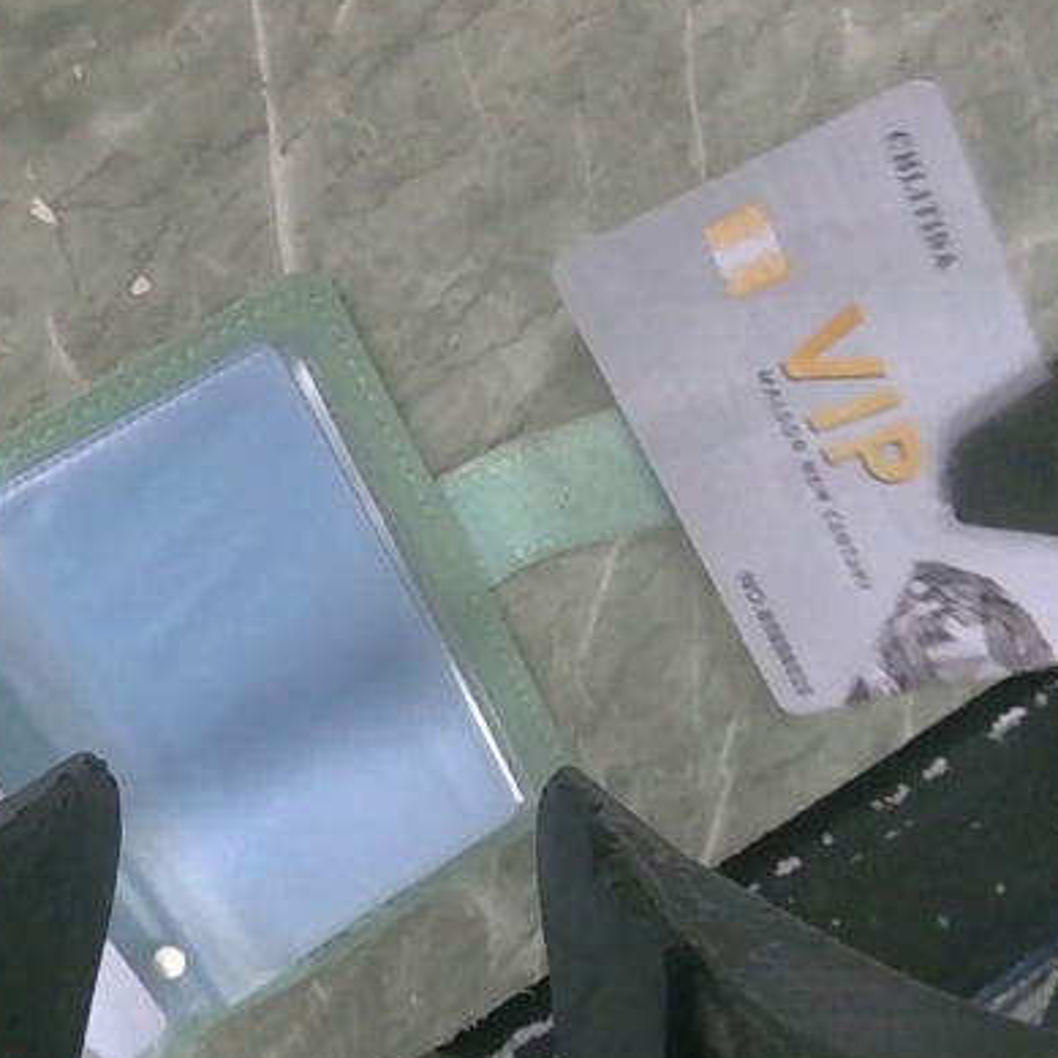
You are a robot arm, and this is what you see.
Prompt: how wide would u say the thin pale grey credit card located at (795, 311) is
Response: 5.2 centimetres

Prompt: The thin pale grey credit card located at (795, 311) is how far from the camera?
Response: 15.6 centimetres

